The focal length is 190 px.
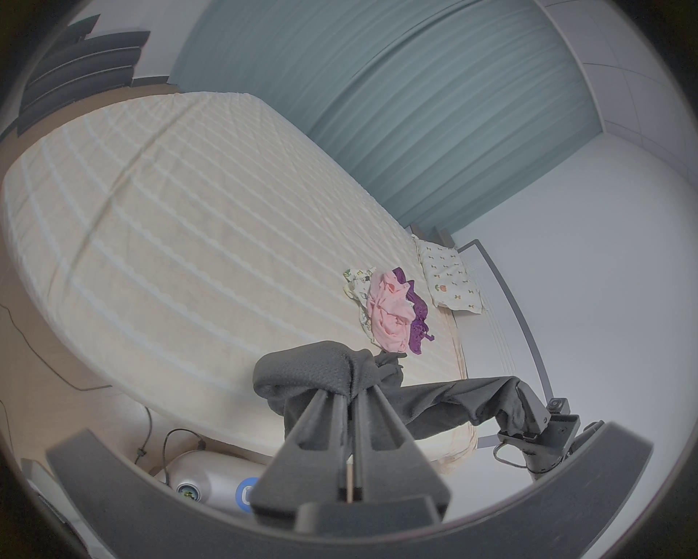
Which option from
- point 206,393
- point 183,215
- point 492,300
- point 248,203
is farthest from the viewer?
point 492,300

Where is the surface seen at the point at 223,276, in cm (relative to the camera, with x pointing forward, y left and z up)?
(32.6, 24.2, 0.6)

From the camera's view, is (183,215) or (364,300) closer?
(183,215)

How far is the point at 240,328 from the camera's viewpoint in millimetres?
307

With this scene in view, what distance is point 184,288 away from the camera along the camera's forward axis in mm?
260

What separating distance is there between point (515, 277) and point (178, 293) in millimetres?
1616

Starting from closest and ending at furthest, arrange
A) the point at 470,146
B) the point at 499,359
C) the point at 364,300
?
1. the point at 364,300
2. the point at 499,359
3. the point at 470,146

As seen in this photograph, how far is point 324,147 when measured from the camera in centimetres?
135.9

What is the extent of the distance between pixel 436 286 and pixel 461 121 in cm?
132.1

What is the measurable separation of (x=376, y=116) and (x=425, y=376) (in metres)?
1.70

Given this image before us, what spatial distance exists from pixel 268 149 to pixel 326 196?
0.32 meters

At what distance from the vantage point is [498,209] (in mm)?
1420

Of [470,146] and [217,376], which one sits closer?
[217,376]

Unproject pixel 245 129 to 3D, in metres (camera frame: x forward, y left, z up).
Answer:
(0.609, 0.437, 0.640)

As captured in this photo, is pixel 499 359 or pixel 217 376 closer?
pixel 217 376

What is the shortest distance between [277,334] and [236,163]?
536mm

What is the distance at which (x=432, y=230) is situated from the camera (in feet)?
5.95

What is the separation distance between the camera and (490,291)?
1.10 metres

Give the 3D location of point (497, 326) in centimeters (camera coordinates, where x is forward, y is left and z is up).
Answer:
(94.5, -91.0, -28.5)

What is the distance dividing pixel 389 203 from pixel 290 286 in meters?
1.51

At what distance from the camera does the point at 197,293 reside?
0.901 ft

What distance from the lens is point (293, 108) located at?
113.5cm

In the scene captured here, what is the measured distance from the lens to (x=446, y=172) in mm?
1375
